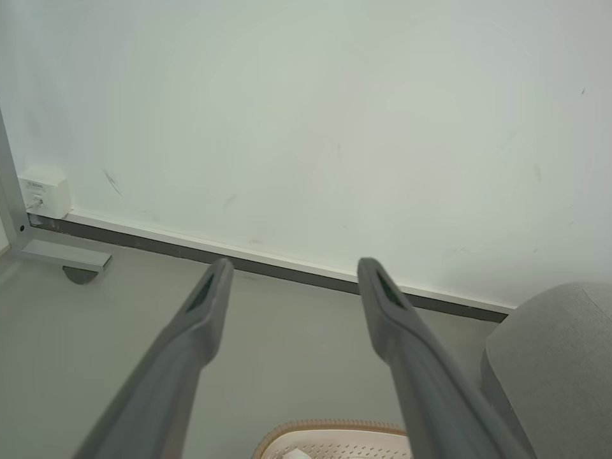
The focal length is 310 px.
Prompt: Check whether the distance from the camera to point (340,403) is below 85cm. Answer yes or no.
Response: Yes

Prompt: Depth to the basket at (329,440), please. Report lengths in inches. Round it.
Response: About 16in

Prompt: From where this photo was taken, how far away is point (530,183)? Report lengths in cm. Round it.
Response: About 70cm

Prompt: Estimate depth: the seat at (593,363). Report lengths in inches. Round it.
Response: About 18in

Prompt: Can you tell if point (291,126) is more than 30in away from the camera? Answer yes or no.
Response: No

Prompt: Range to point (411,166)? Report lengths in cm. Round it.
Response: About 68cm

